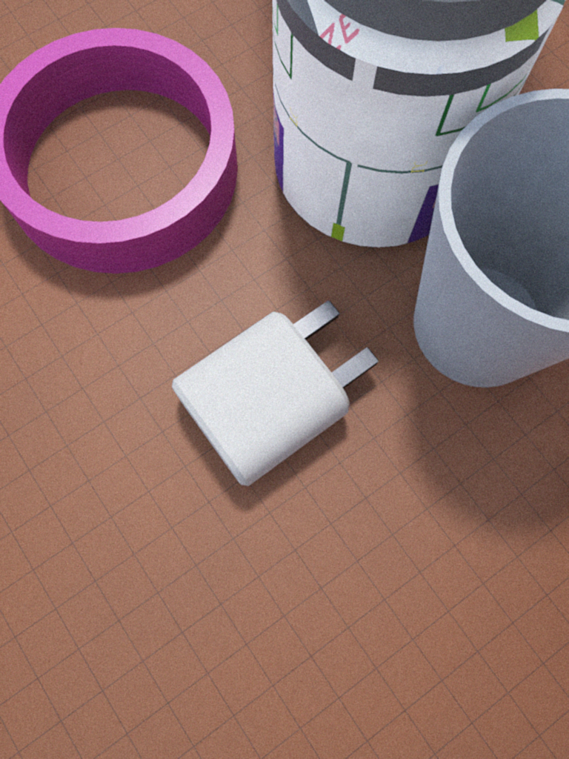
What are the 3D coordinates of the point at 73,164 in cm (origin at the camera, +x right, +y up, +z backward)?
(-8.5, 8.7, -26.0)

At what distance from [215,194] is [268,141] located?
4.5cm

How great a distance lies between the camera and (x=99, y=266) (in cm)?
24.1

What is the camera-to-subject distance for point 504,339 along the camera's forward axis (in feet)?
0.565

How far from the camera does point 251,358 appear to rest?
0.214m

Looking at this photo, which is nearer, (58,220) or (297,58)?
(297,58)

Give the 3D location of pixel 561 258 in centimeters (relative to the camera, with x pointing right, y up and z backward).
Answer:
(9.4, 4.1, -21.9)

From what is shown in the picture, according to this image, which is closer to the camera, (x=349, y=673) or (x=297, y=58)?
(x=297, y=58)

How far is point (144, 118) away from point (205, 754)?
23.6cm

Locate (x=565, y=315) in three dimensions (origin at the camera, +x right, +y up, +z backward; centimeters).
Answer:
(9.6, 2.2, -22.0)

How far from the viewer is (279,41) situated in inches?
7.22

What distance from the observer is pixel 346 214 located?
22.6 centimetres

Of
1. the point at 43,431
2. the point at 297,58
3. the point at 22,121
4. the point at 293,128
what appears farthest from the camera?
the point at 22,121

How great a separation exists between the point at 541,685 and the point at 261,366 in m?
0.137

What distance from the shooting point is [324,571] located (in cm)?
21.6

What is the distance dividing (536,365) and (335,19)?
111 mm

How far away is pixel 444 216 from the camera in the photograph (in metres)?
0.161

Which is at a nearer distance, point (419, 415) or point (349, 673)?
point (349, 673)

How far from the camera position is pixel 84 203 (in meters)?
0.255

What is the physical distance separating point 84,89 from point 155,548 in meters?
0.186

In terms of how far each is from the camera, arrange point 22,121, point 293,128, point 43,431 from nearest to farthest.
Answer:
point 293,128 < point 43,431 < point 22,121

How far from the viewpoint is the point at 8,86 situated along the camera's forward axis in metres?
0.241

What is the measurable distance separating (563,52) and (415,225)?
121mm
